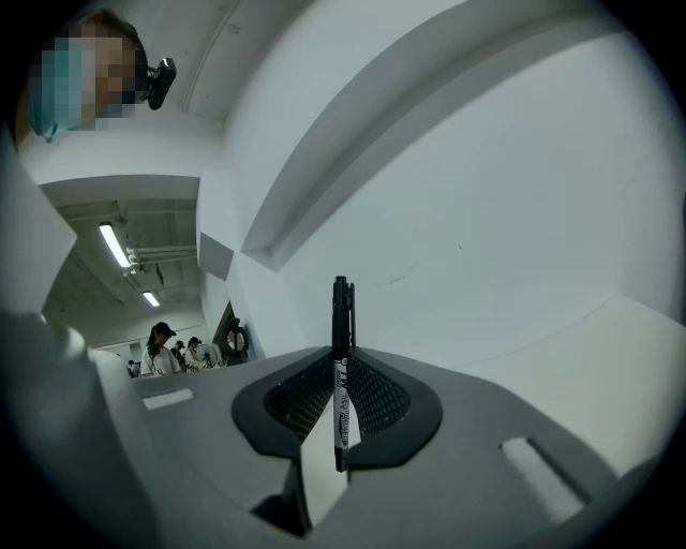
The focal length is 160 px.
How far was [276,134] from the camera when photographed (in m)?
0.453

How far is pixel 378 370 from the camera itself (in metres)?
0.074

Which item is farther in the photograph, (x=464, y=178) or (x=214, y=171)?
(x=214, y=171)

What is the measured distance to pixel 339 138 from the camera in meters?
0.425

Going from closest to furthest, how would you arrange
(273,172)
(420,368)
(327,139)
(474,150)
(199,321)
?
1. (420,368)
2. (474,150)
3. (327,139)
4. (273,172)
5. (199,321)

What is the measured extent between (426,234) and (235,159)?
1.158 meters

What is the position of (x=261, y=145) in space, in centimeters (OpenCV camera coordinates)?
(-35.0, -51.9, 53.3)

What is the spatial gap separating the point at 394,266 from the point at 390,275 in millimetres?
28

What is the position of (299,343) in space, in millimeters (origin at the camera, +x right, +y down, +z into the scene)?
(-227, 376, 756)

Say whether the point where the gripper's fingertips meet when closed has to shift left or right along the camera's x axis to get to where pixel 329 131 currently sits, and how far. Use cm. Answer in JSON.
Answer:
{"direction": "left", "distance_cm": 3.7}

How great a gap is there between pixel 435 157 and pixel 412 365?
1.519 feet

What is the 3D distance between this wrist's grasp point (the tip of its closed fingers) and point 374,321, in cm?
41.8

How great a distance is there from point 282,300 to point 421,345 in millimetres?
682

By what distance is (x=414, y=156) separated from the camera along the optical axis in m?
0.361

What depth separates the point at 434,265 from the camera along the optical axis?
1.220ft

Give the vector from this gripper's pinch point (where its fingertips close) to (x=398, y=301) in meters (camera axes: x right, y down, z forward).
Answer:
(0.160, 0.040, 0.336)

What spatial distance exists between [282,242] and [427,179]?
0.687m

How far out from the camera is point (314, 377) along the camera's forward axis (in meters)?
0.081

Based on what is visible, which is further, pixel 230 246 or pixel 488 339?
pixel 230 246

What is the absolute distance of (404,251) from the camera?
0.418 metres

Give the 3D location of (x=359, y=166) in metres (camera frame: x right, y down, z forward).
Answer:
(0.048, -0.328, 0.466)

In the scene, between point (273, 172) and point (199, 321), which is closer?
point (273, 172)

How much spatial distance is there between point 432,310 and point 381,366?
14.67 inches

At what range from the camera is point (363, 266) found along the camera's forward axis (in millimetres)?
502

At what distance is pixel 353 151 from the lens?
1.543ft

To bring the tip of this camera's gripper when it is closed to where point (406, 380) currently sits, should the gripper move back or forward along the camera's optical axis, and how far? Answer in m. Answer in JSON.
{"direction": "back", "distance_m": 0.042}

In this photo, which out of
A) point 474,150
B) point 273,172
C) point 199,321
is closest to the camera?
point 474,150
